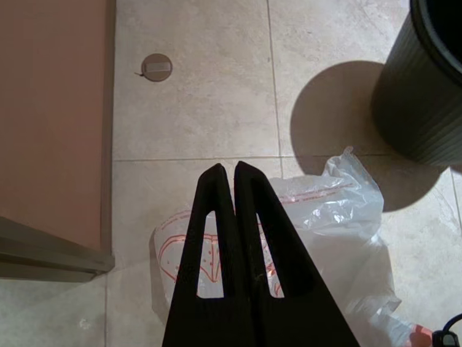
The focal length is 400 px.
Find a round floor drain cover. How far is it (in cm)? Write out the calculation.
Location: (158, 65)
Opposite edges: (141, 67), (171, 67)
Size in pixels = 171 − 141 = 30 px
True size ≈ 5.6 cm
Distance from the camera = focal length × true size / size in pixels = 400 × 5.6 / 30 = 74.7 cm
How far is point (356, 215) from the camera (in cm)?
58.4
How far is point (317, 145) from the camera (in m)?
0.710
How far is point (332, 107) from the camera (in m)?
0.729
